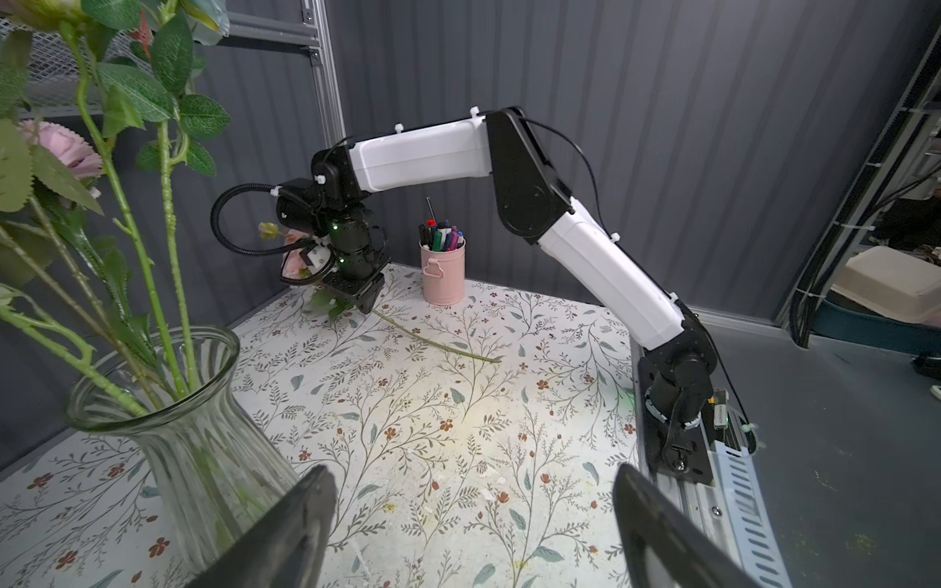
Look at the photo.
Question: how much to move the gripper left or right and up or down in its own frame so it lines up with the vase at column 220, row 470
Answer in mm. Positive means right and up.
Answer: -195, -143

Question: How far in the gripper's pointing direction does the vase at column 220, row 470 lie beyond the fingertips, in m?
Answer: 0.109

